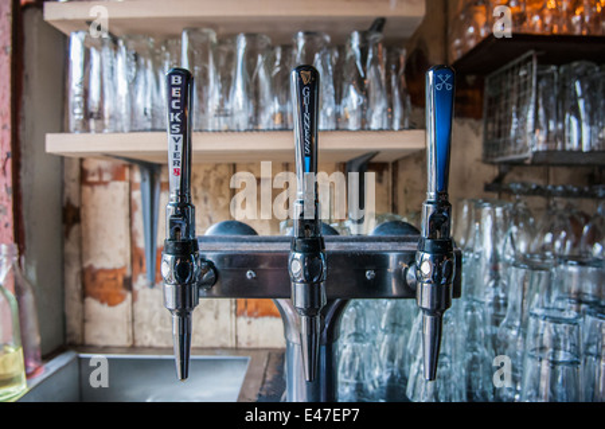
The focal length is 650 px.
Input: How long is the glass tumbler @ (202, 74), measured along its longest visible side? Round it.
Output: roughly 15 cm
Input: Give the 3D distance separating the glass tumbler @ (202, 74) and the shelf board @ (239, 145). Round it.
Output: roughly 15 cm
Input: How far is the glass tumbler @ (202, 74) from me, looking through this camera? Round it.
Output: roughly 99 cm
